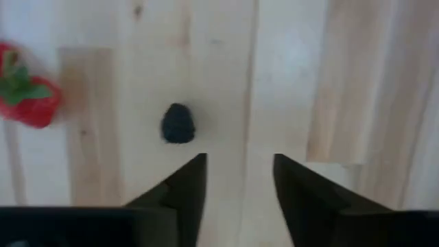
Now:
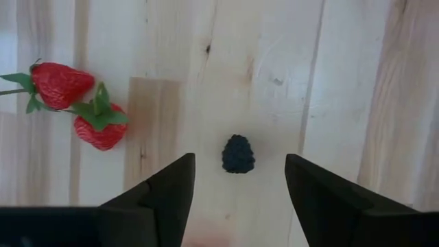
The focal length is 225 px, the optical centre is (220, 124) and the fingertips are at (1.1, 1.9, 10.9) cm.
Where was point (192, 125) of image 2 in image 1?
[129, 96]
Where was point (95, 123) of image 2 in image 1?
[10, 98]
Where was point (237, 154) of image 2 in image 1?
[177, 124]
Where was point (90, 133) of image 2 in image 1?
[6, 109]
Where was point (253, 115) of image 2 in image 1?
[193, 82]
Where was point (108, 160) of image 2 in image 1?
[48, 139]
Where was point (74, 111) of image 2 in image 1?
out of view
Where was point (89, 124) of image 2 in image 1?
[3, 100]
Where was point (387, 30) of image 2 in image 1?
out of view
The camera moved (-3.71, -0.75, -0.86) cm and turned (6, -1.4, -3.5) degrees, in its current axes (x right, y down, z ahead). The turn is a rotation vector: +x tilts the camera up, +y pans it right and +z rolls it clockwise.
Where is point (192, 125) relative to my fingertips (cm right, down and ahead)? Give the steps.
Match in image 1: (129, 96)
Lens distortion: small
With the camera's turn undone = (129, 96) rotated by (-6, 1.4, 3.5) degrees = (137, 115)
Shift in x = 137 − 192 = -55 px
Pixels from centre = 137 − 220 = -83 px
Depth = (focal length × move right − pixels from centre × move ahead) / shift = (225 × (-3.71) − (-83) × (-0.86)) / (-55) = (-834.75 − 71.38) / (-55) = -906.13 / (-55) = 16.5 cm
Right of the camera = (x − centre x) × depth / focal length = (192 − 220) × 16.5 / 225 = -2.1 cm
Down from the camera = (y − centre y) × depth / focal length = (125 − 124) × 16.5 / 225 = 0.1 cm
Offset = (right, down, depth) − fingertips = (-2.1, 0.1, 16.5) − (1.1, 1.9, 10.9) = (-3.2, -1.8, 5.6) cm
Between the fingers? no
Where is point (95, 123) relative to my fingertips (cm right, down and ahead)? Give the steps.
Match in image 1: (10, 98)
Lens distortion: small
With the camera's turn undone = (10, 98) rotated by (-6, 1.4, 3.5) degrees = (23, 110)
Shift in x = 23 − 95 = -72 px
Pixels from centre = 23 − 220 = -197 px
Depth = (focal length × move right − pixels from centre × move ahead) / shift = (225 × (-3.71) − (-197) × (-0.86)) / (-72) = (-834.75 − 169.42) / (-72) = -1004.17 / (-72) = 13.9 cm
Right of the camera = (x − centre x) × depth / focal length = (95 − 220) × 13.9 / 225 = -7.7 cm
Down from the camera = (y − centre y) × depth / focal length = (123 − 124) × 13.9 / 225 = -0.1 cm
Offset = (right, down, depth) − fingertips = (-7.7, -0.1, 13.9) − (1.1, 1.9, 10.9) = (-8.8, -2.0, 3.0) cm
Between the fingers? no
